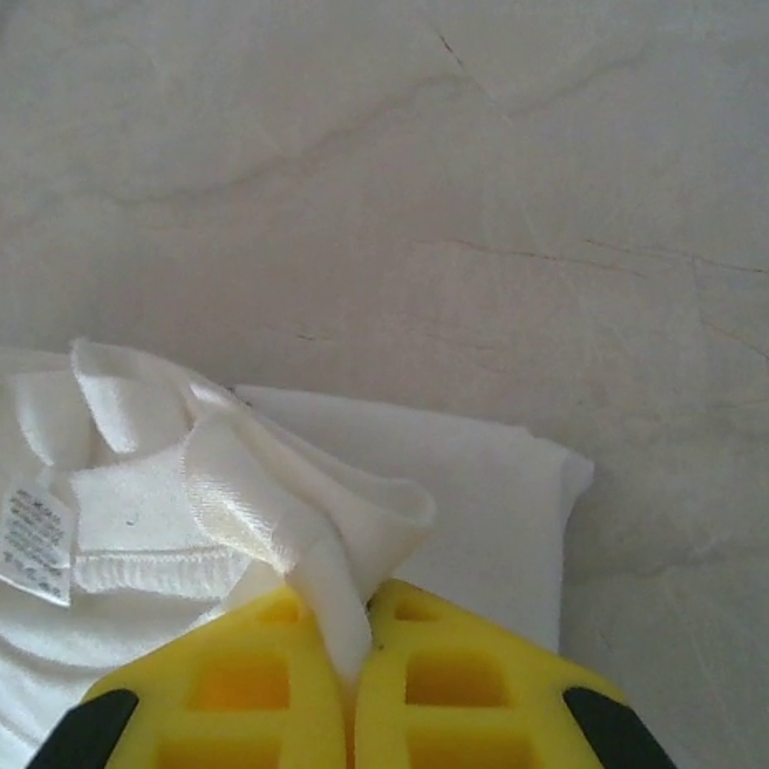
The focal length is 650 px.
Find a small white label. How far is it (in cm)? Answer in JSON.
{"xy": [37, 527], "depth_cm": 15.7}
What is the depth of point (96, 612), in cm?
15.2
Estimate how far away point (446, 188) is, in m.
0.217
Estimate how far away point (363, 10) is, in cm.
25.1
